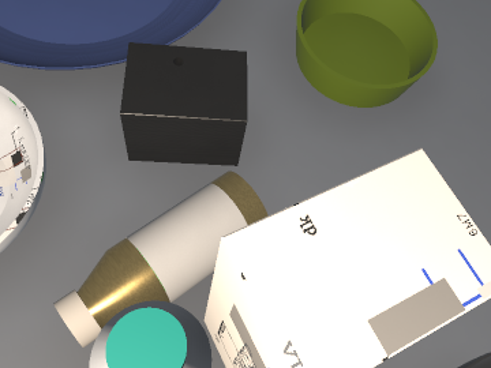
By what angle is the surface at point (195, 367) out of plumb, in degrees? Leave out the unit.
28
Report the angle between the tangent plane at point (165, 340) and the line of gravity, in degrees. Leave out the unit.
90
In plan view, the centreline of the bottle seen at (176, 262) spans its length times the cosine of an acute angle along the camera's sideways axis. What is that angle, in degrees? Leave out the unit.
38
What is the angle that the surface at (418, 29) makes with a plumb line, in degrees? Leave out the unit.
10
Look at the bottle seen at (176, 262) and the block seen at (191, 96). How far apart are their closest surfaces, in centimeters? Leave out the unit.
2.0
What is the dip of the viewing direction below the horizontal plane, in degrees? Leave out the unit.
64
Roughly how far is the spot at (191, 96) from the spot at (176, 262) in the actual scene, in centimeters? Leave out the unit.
10.3
